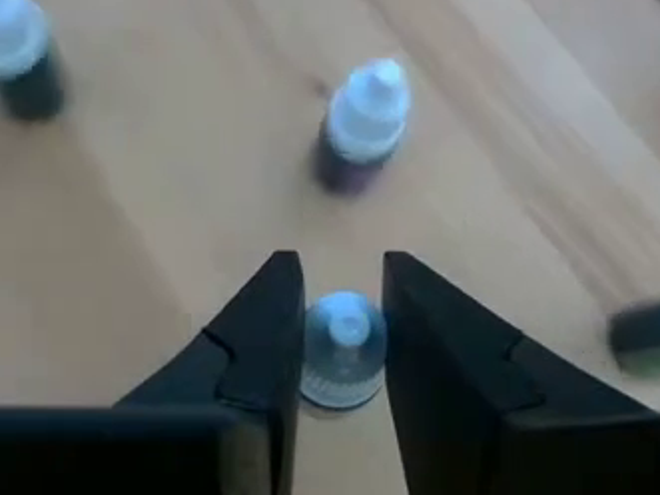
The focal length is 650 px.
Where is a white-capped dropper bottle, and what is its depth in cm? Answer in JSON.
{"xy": [365, 122], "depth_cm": 13.9}
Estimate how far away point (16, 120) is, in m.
0.169
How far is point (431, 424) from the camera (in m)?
0.075
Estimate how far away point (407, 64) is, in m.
0.192
